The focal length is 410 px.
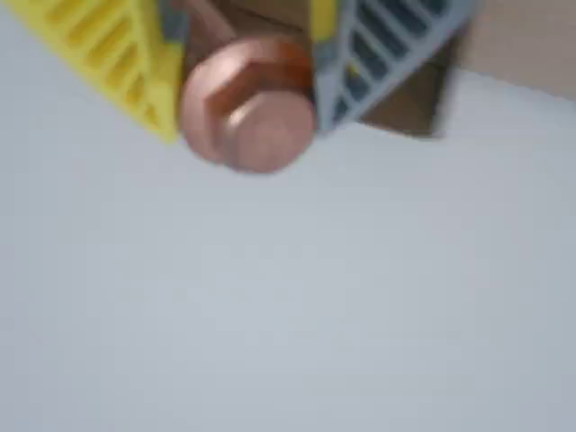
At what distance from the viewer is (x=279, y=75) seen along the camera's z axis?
0.084 metres

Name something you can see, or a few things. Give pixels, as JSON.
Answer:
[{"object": "copper hex-head bolt", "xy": [252, 112]}, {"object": "white mat", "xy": [270, 315]}]

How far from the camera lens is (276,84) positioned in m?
0.084

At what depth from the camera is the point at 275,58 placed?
3.32 inches

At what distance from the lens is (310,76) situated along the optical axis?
0.282 ft
